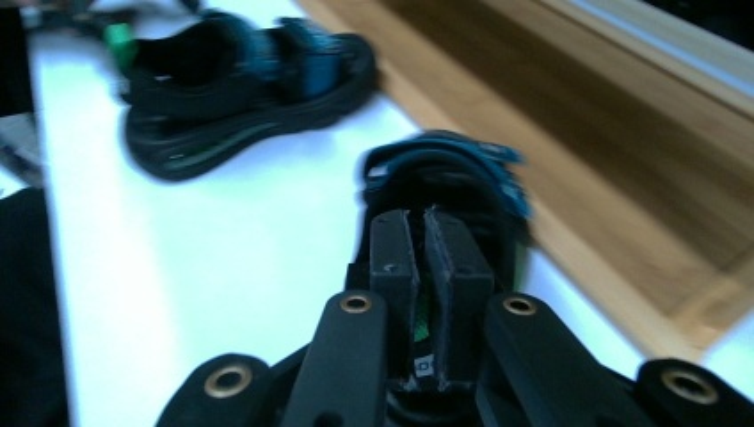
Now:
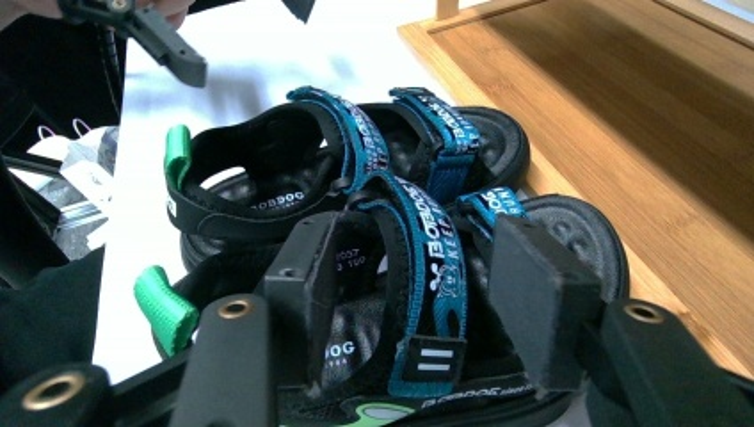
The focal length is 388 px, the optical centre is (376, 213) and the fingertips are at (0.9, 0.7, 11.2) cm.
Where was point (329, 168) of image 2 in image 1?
[231, 56]
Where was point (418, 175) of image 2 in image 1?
[297, 71]
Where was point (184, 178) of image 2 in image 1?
[131, 61]
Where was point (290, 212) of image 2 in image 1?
[208, 89]
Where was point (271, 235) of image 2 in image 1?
[198, 110]
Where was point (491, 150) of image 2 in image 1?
[351, 60]
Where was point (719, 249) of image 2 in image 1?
[499, 113]
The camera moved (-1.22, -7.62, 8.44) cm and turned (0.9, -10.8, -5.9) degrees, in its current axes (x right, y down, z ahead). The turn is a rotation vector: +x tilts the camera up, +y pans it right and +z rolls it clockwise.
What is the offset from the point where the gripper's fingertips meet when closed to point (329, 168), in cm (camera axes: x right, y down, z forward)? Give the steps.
In image 1: (231, 56)
Lens distortion: small
With the camera's turn undone = (231, 56) rotated by (-0.9, 10.8, 5.9) degrees = (326, 60)
Disparity in y = 60 − 168 = -108 px
Pixels from centre = 60 − 213 = -153 px
Depth = (focal length × move down − pixels from centre × move ahead) ÷ disparity = (388 × (-7.62) − (-153) × 8.44) ÷ (-108) = (-2956.56 − (-1291.32)) ÷ (-108) = -1665.24 ÷ (-108) = 15.4 cm
Right of the camera = (x − centre x) × depth ÷ focal length = (329 − 376) × 15.4 ÷ 388 = -1.9 cm
Down from the camera = (y − centre y) × depth ÷ focal length = (168 − 213) × 15.4 ÷ 388 = -1.8 cm
Offset = (right, down, depth) − fingertips = (-1.9, -1.8, 15.4) − (0.9, 0.7, 11.2) = (-2.8, -2.5, 4.2) cm
Between the fingers? no
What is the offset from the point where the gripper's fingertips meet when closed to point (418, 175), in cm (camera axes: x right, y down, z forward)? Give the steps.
In image 1: (297, 71)
Lens distortion: small
With the camera's turn undone = (297, 71) rotated by (-0.9, 10.8, 5.9) degrees = (386, 77)
Disparity in y = 77 − 175 = -98 px
Pixels from centre = 77 − 213 = -136 px
Depth = (focal length × move down − pixels from centre × move ahead) ÷ disparity = (388 × (-7.62) − (-136) × 8.44) ÷ (-98) = (-2956.56 − (-1147.84)) ÷ (-98) = -1808.72 ÷ (-98) = 18.5 cm
Right of the camera = (x − centre x) × depth ÷ focal length = (418 − 376) × 18.5 ÷ 388 = 2.0 cm
Down from the camera = (y − centre y) × depth ÷ focal length = (175 − 213) × 18.5 ÷ 388 = -1.8 cm
Offset = (right, down, depth) − fingertips = (2.0, -1.8, 18.5) − (0.9, 0.7, 11.2) = (1.1, -2.5, 7.3) cm
Between the fingers? no
